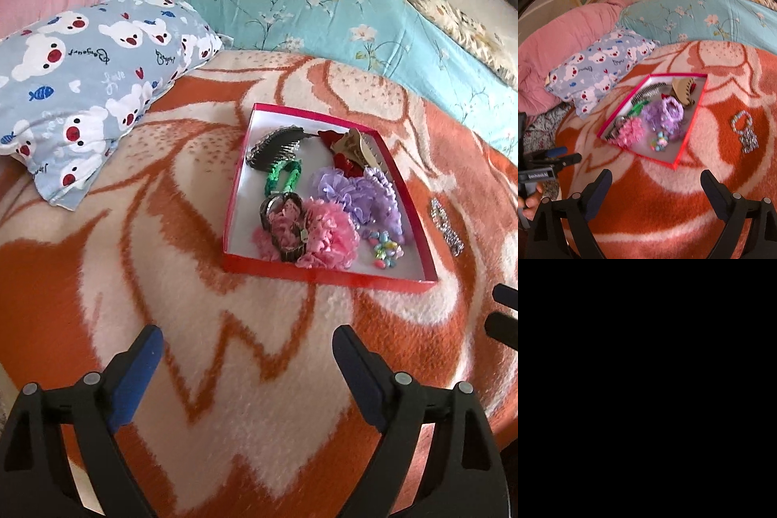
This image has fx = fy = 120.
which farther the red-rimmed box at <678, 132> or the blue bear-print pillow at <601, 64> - The blue bear-print pillow
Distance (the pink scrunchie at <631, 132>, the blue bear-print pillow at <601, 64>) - 0.362 metres
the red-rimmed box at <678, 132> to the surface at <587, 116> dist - 0.369 metres
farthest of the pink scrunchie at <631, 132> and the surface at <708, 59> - The surface at <708, 59>
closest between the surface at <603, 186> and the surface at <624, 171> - The surface at <603, 186>
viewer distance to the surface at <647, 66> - 0.510 metres
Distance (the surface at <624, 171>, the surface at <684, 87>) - 0.236 metres
